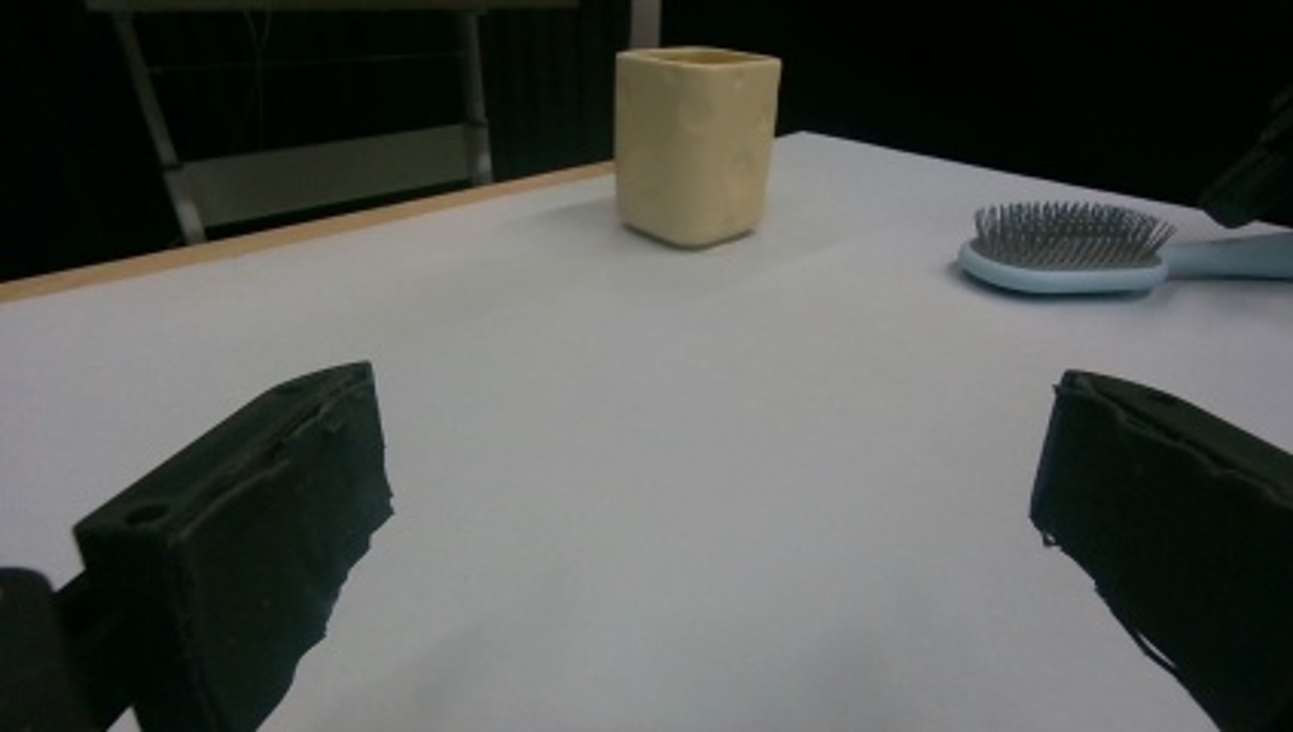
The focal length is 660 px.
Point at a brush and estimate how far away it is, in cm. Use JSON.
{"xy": [1053, 248], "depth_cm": 38.9}
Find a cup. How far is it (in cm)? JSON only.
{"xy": [693, 89], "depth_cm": 37.5}
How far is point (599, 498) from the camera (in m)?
0.224
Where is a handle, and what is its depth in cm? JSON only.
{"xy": [1254, 257], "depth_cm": 40.8}
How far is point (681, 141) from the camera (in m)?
0.392
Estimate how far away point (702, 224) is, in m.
0.416
